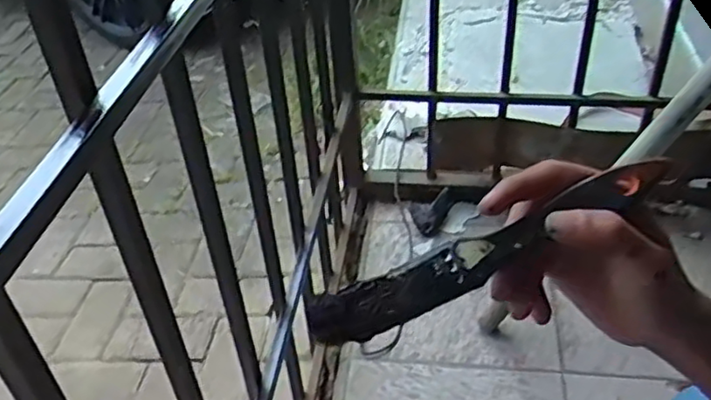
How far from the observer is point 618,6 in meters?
1.766

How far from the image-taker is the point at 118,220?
398 millimetres

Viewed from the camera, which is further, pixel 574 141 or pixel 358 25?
pixel 358 25

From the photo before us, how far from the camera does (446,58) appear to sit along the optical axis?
5.071 ft

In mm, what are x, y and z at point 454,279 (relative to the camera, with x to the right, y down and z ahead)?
(45, 36, 307)

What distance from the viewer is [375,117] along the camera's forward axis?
164.9 cm

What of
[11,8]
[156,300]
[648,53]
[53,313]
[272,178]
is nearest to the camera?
[156,300]

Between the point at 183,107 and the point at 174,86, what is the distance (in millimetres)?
19

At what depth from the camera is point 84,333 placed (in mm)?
1291

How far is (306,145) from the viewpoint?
881 mm

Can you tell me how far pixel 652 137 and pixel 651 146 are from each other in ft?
0.036

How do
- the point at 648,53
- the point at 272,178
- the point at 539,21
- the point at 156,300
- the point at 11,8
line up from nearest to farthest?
the point at 156,300 → the point at 272,178 → the point at 648,53 → the point at 539,21 → the point at 11,8

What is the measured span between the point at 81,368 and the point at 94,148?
0.975m

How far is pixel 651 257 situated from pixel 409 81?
1.233m

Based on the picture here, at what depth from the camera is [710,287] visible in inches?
40.31

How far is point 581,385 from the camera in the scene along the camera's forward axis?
90.7 centimetres

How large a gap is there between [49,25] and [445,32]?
1.423 metres

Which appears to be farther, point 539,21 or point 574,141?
point 539,21

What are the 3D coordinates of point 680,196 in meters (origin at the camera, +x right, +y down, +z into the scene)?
(0.558, -0.005, 1.153)

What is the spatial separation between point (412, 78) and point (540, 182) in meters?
1.215

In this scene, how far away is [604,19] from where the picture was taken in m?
1.725

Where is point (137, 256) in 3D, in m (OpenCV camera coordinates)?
(-0.137, 0.035, 0.421)

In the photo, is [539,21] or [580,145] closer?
[580,145]
